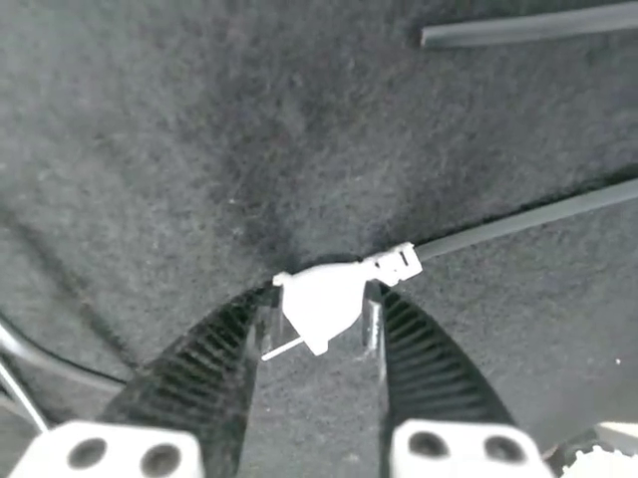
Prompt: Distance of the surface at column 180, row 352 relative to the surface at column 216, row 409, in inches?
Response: 0.7 inches

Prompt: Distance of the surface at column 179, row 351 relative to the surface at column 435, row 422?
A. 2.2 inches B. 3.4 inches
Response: A

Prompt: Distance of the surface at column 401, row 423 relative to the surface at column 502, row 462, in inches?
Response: 0.7 inches

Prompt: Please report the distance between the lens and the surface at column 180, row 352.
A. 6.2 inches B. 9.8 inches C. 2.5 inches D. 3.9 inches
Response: D

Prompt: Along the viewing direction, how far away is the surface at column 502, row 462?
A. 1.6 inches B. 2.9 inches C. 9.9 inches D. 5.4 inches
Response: B

